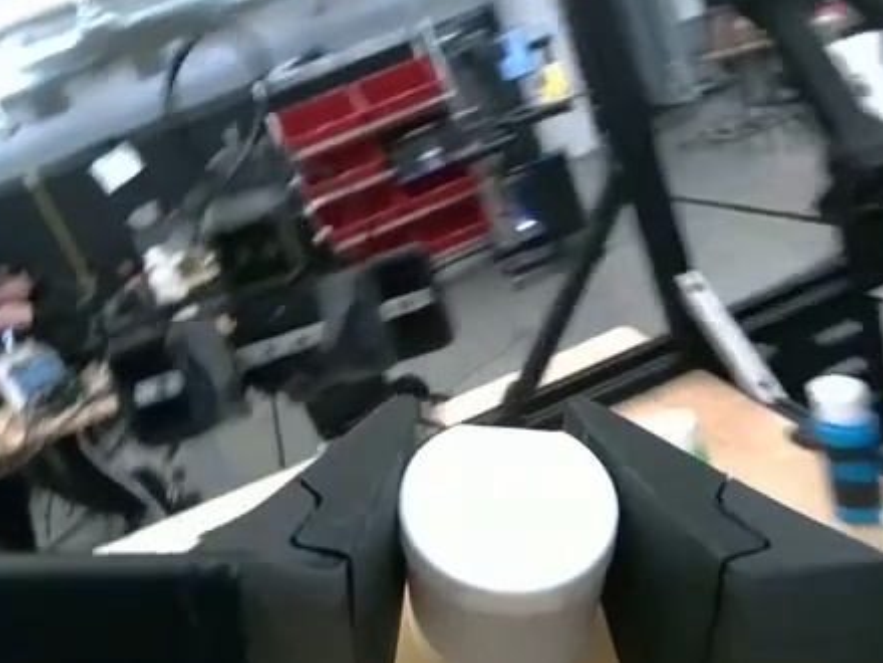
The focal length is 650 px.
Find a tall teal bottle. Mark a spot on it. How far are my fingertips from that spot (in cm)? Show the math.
Where the fingertips would meet: at (495, 432), depth ≈ 11.0 cm
Tall teal bottle: at (845, 424), depth ≈ 40.8 cm
Ahead = object depth - fingertip depth = 40.8 - 11.0 = 29.8 cm
Right of the fingertips ≈ 25.0 cm
Down from the fingertips ≈ 4.8 cm
Straight-line distance = √(ahead² + right² + down²) = √(29.8² + 25.0² + 4.8²) = 39.2 cm
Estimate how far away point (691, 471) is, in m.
0.076
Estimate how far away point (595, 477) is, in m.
0.085
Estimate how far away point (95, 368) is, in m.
2.170
